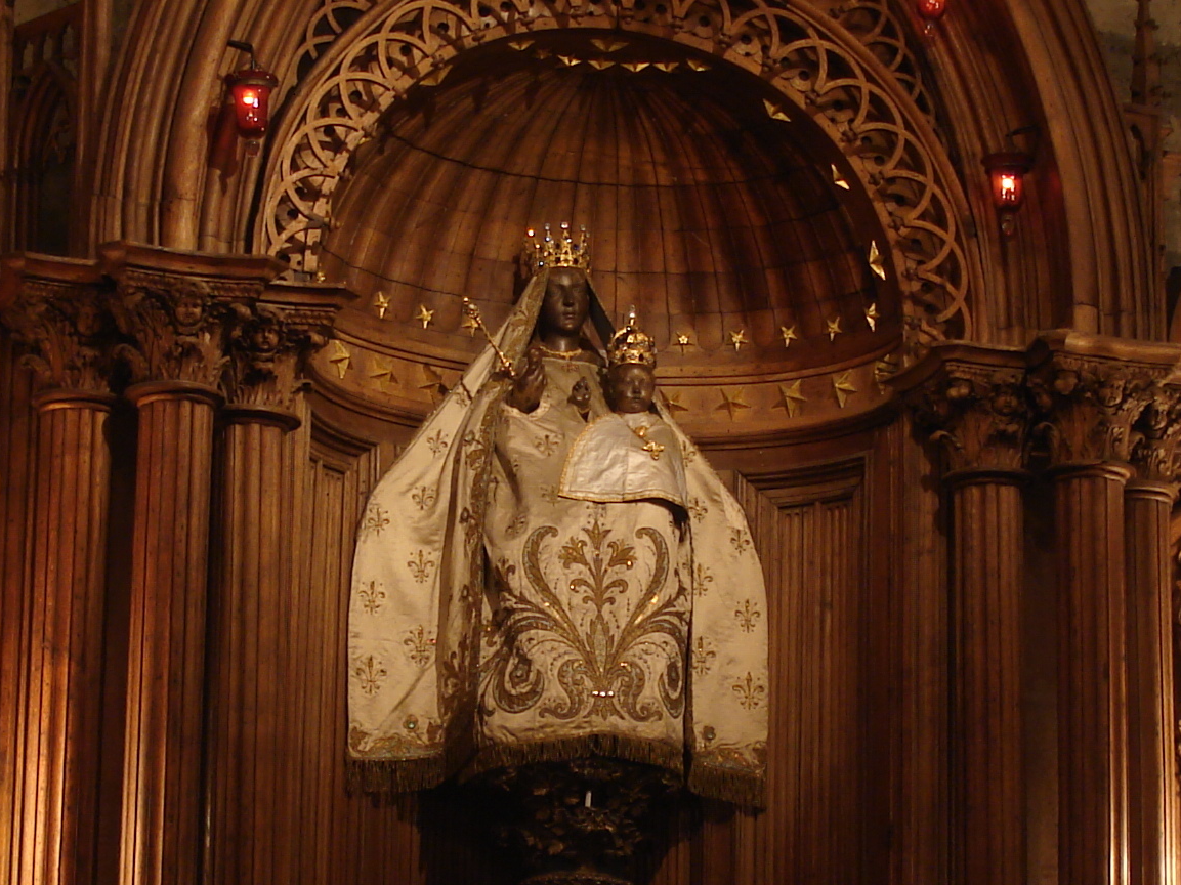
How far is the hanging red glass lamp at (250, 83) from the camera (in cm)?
821.1
